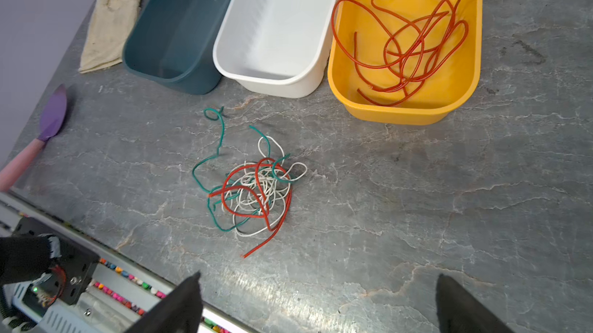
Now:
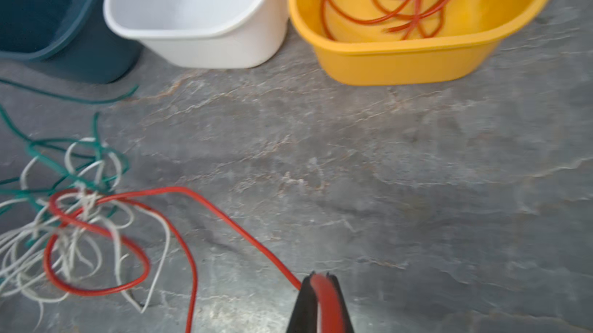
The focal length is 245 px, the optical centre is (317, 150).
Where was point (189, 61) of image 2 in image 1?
[259, 90]
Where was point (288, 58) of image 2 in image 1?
[322, 94]
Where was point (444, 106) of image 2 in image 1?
[419, 141]
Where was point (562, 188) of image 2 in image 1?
[480, 200]
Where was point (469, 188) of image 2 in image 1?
[425, 193]
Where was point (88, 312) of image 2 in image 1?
[190, 238]
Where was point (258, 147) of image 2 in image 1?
[299, 151]
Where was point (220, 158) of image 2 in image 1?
[274, 155]
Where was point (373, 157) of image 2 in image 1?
[370, 167]
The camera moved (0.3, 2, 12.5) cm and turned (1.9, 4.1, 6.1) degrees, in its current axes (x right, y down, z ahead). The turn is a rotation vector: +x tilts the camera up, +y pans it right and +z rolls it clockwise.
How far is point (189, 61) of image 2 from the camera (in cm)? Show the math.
In image 1: (259, 90)
Lens distortion: small
Corrected for the turn = (259, 90) rotated by (-1.9, -4.1, -6.1) degrees = (235, 105)
Shift in x = 235 − 189 = 46 px
Pixels from centre = 235 − 317 = -82 px
Depth = (focal length × move right − pixels from centre × move ahead) ÷ shift = (245 × 0.3 − (-82) × 12.5) ÷ 46 = (73.5 − (-1025)) ÷ 46 = 1098.5 ÷ 46 = 23.9 cm
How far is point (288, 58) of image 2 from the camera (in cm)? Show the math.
In image 1: (322, 94)
Lens distortion: small, but non-square pixels can throw off triangulation
Depth by eye ≈ 24.3 cm
